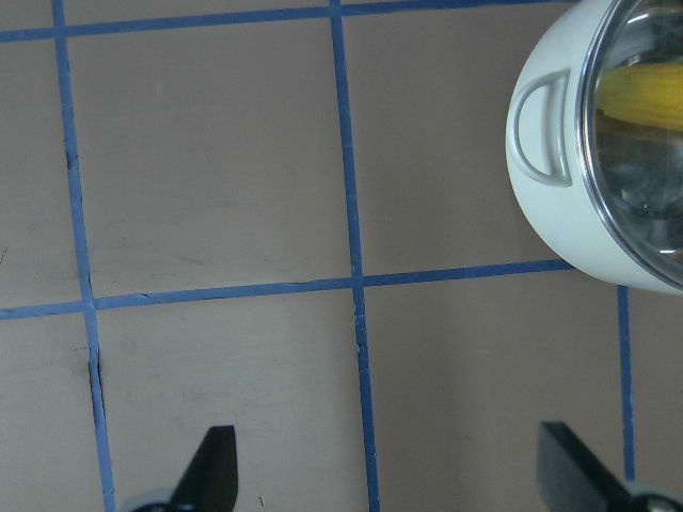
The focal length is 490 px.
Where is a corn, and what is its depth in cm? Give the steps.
Pixel: (641, 93)
Opposite edges: (639, 65), (639, 124)
Apparent span = 124 - 65 = 59 px
Actual span: about 4.2 cm
Depth = focal length * actual span / apparent span = 490 * 4.2 / 59 = 34.9 cm
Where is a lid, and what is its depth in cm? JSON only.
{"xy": [630, 117], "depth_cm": 37.0}
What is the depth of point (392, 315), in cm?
44.3
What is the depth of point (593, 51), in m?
0.30
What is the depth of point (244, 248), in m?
0.44
